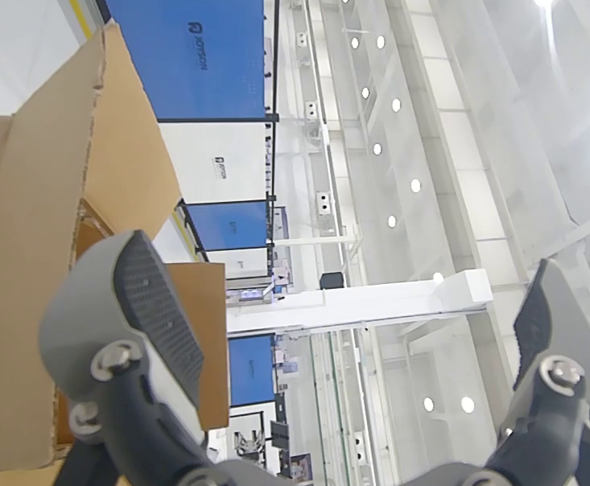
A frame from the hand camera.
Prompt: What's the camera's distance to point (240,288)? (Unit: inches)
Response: Approximately 246.3 in.

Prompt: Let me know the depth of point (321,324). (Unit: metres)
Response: Maybe 5.920 m.

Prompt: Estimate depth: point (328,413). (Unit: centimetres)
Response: That's 752.1 cm.

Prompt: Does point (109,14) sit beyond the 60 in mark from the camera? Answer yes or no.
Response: yes

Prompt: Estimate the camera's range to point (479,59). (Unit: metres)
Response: I'd say 5.552 m.

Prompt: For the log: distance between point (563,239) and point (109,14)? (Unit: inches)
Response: Close to 195.7 in.

